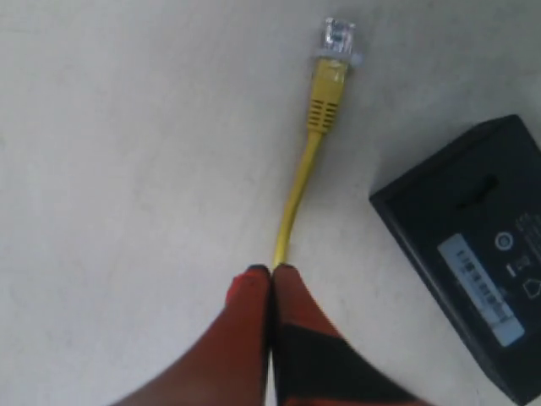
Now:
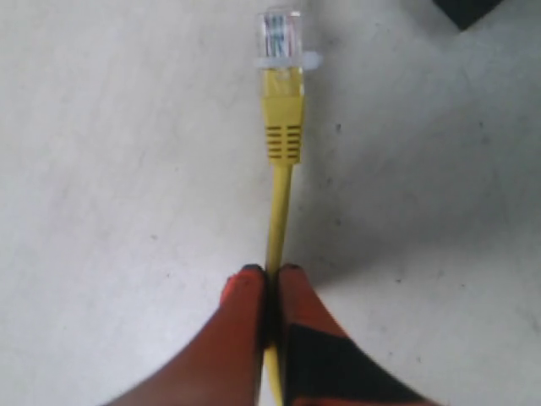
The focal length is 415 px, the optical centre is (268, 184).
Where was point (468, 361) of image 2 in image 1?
out of view
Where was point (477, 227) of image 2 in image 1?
out of view
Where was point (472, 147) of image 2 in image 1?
out of view
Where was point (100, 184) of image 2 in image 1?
out of view
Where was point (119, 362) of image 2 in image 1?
out of view
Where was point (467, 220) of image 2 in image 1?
out of view
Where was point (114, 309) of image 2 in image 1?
out of view
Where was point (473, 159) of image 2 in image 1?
out of view
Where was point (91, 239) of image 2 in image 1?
out of view
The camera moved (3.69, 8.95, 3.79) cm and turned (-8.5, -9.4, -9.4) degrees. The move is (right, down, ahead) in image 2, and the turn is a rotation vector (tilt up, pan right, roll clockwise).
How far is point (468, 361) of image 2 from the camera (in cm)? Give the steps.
Same point in image 1: out of view, so can't triangulate
Estimated depth ≈ 12.6 cm
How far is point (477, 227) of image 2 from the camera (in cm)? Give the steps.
Same point in image 1: out of view, so can't triangulate
Estimated depth ≈ 12.1 cm
